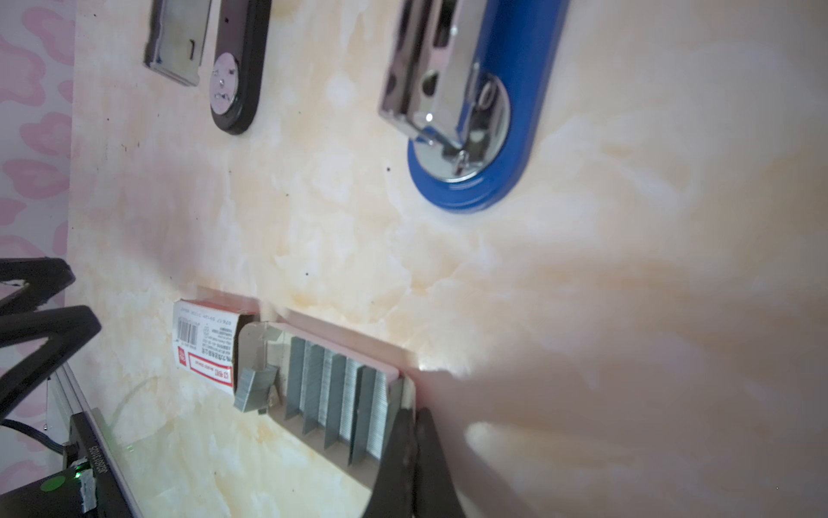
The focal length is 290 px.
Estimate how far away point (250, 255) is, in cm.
15.5
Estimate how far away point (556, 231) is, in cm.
7.7
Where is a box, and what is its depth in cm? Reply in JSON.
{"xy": [208, 324], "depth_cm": 15.3}
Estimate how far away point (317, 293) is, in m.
0.127
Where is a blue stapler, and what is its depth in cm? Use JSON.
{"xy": [467, 78], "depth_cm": 6.6}
